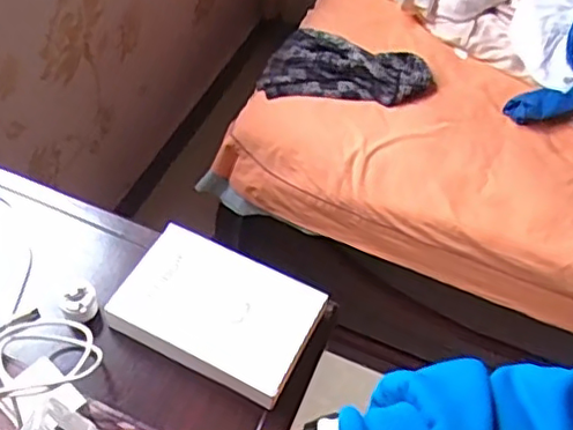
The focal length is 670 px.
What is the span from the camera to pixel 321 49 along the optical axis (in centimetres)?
124.9

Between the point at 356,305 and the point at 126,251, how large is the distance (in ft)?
2.49

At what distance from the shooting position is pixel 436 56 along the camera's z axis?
4.288 ft

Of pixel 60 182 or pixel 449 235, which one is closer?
pixel 449 235

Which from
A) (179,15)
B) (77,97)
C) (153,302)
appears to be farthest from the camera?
(179,15)

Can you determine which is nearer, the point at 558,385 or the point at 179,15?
the point at 558,385

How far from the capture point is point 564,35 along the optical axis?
50.18 inches

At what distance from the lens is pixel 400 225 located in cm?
113.8

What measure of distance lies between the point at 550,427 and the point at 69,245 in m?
0.49

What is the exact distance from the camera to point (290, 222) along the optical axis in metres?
1.23

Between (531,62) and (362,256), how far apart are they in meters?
0.47

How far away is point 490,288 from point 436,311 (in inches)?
5.66

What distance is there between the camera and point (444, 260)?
1158mm

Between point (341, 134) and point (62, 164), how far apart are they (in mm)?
522

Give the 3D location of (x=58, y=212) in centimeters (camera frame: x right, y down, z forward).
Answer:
(-23.5, -0.3, 68.1)

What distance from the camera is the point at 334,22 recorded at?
4.475 ft

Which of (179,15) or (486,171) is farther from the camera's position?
(179,15)

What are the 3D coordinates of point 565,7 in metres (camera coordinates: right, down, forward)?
(0.497, -0.370, 1.248)

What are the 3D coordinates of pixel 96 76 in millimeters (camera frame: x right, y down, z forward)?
(-358, -260, 1255)

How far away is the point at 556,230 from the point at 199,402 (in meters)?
0.73

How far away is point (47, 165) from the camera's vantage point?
3.910ft

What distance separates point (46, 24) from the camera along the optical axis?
1.05 metres

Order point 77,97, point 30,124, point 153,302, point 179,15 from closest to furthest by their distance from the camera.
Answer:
1. point 153,302
2. point 30,124
3. point 77,97
4. point 179,15
